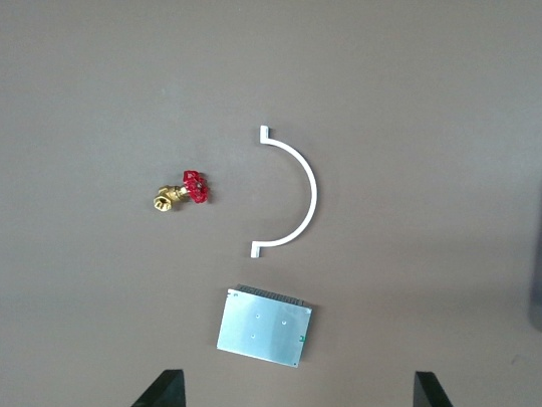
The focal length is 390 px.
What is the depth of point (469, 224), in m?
0.605
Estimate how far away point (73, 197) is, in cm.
60.7
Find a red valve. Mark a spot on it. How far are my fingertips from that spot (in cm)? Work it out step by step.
Where the fingertips would meet: at (298, 392), depth ≈ 16.4 cm
Red valve: at (196, 186), depth ≈ 56.3 cm
Forward = object depth − fingertip depth = 56.3 − 16.4 = 39.9 cm
Right of the fingertips ≈ -17.4 cm
Down from the fingertips ≈ -14.8 cm
Total distance = √(forward² + right² + down²) = √(39.9² + (-17.4)² + (-14.8)²) = 46.0 cm
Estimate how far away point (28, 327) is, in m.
0.636
